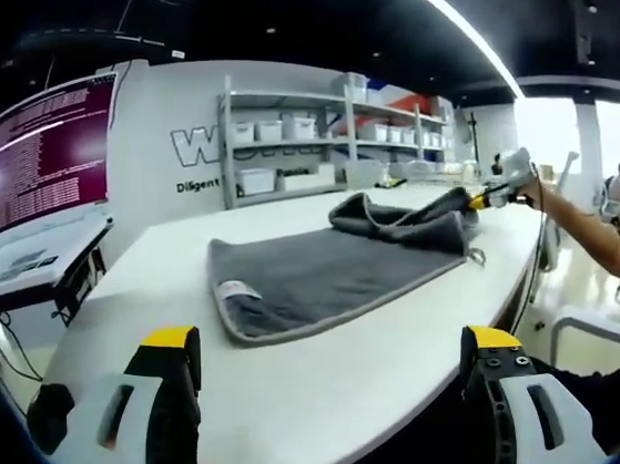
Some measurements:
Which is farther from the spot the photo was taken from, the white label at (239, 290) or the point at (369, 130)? the point at (369, 130)
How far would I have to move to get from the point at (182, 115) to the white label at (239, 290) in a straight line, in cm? 288.2 centimeters
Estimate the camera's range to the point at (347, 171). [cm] 254.8 centimeters
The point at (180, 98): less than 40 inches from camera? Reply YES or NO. NO
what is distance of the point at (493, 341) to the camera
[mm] 72 millimeters
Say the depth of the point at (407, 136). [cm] 337.4 centimeters
